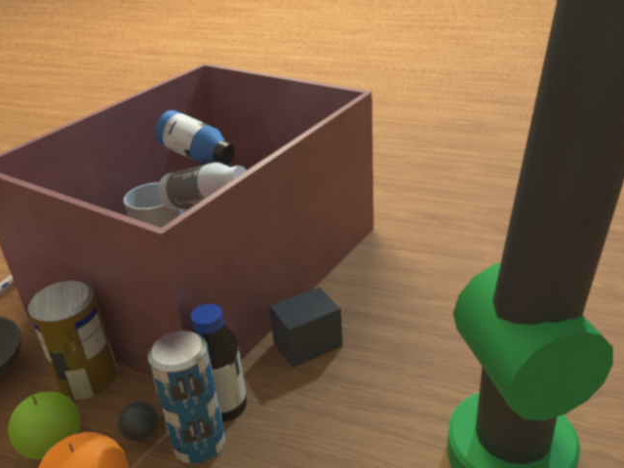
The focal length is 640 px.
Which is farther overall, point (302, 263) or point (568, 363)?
point (302, 263)

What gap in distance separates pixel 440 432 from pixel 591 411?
16.1 centimetres

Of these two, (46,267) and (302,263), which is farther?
(302,263)

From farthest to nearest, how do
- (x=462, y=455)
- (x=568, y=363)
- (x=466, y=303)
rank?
1. (x=462, y=455)
2. (x=466, y=303)
3. (x=568, y=363)

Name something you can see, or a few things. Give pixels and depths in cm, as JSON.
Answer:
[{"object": "ball", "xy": [137, 421], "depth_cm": 65.1}, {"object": "can", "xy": [73, 339], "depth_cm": 67.9}, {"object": "bottle", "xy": [195, 184], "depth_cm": 82.4}]

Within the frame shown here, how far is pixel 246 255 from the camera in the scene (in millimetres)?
717

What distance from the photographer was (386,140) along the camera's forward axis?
1252 mm

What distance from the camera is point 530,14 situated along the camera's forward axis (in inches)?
77.23

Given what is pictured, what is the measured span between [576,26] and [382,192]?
2.290 feet

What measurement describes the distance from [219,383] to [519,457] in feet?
0.969

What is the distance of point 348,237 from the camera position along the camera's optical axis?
92.0cm

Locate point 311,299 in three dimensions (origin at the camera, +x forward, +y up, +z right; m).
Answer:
(0.756, -0.077, 0.000)

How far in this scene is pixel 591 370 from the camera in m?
0.503

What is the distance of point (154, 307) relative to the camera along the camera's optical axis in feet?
2.185

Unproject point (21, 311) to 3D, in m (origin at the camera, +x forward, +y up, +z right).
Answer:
(0.871, -0.103, -0.386)

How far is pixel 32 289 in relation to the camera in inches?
31.82

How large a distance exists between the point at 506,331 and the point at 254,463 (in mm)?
292

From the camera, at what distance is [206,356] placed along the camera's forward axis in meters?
0.591
